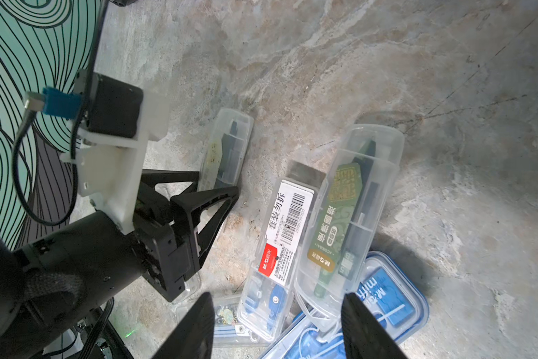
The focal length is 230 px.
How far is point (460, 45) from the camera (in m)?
0.151
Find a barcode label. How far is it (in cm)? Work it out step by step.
Position in the image: (293, 199)
Edges: (269, 277), (297, 185)
Apparent size = √((297 - 269)² + (277 - 185)²) = 96 px
True size ≈ 7.7 cm
Depth = focal length × true size / apparent size = 230 × 7.7 / 96 = 18.4 cm
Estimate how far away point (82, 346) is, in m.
0.387
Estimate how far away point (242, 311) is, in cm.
20.7
